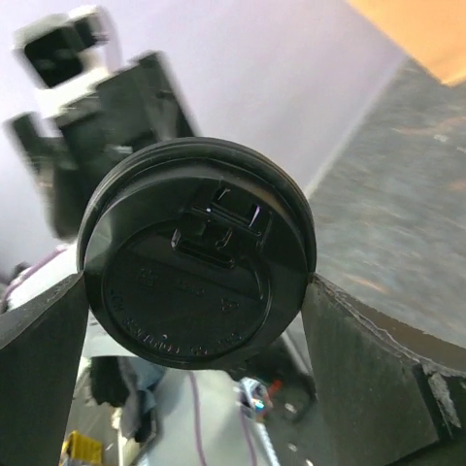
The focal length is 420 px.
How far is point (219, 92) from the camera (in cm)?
76.9
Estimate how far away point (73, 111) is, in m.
0.314
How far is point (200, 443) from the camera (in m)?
0.785
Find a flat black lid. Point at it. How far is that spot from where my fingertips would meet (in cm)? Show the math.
Where the fingertips would meet: at (194, 281), depth: about 15.0 cm
Flat black lid: at (197, 277), depth: about 14.2 cm
Ahead = object depth - fingertip depth = 14.2 - 15.0 = -0.8 cm
Right of the fingertips: about 0.1 cm
Down from the fingertips: about -0.2 cm
Straight-line distance = sqrt(ahead^2 + right^2 + down^2) = sqrt((-0.8)^2 + 0.1^2 + (-0.2)^2) = 0.8 cm
